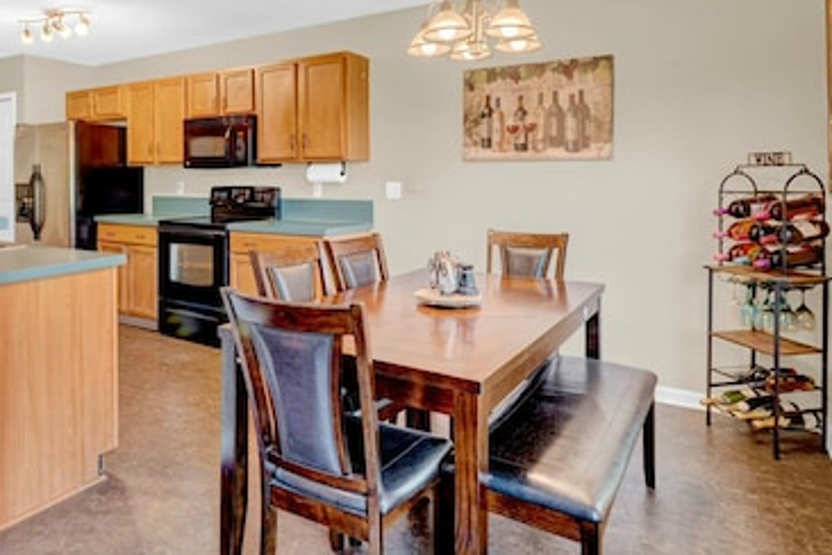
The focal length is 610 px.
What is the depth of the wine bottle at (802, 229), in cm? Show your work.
Opposite edges: (781, 233), (829, 232)
Real size ≈ 21.1 cm
Size in the image = √((829 − 781)² + (233 − 232)²) = 48 px
Distance = focal length × real size ÷ size in the image = 610 × 21.1 ÷ 48 = 268.1 cm
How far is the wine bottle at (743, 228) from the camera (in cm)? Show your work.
Opposite edges: (716, 233), (762, 232)
Real size ≈ 21.5 cm
Size in the image = √((762 − 716)² + (233 − 232)²) = 46 px
Distance = focal length × real size ÷ size in the image = 610 × 21.5 ÷ 46 = 285.1 cm
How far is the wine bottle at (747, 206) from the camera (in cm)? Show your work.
Opposite edges: (716, 208), (779, 204)
Real size ≈ 29.1 cm
Size in the image = √((779 − 716)² + (208 − 204)²) = 63 px
Distance = focal length × real size ÷ size in the image = 610 × 29.1 ÷ 63 = 281.8 cm
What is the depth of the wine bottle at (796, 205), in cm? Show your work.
Opposite edges: (768, 210), (825, 203)
Real size ≈ 25.7 cm
Size in the image = √((825 − 768)² + (210 − 203)²) = 57 px
Distance = focal length × real size ÷ size in the image = 610 × 25.7 ÷ 57 = 275.0 cm
